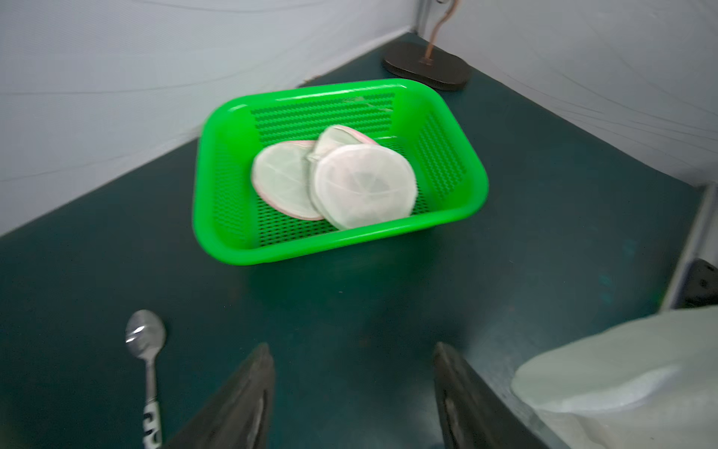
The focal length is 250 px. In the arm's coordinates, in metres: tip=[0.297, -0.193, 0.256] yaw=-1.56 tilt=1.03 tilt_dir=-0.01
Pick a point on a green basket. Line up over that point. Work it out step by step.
Green basket: at (397, 111)
Going straight down, the gripper lands at: (346, 377)
Gap right in the picture: about 0.085 m
Gap up in the picture: about 0.388 m
Picture right, in the arm's axes = (cos(yaw), sin(yaw)) = (cos(-1.56), sin(-1.56)) = (0.011, -1.000)
Picture up, in the arm's axes = (-sin(yaw), cos(yaw)) = (1.000, 0.011)
Move = gap right * picture right + gap up * picture up = 0.085 * (0.011, -1.000) + 0.388 * (1.000, 0.011) = (0.389, -0.081) m
Goal = tip + move = (0.297, -0.193) + (0.389, -0.081) = (0.686, -0.274) m
Length of the move = sqrt(0.389^2 + (-0.081)^2) = 0.397 m
Already lined up (within 0.02 m)? 0.397 >= 0.02, so no
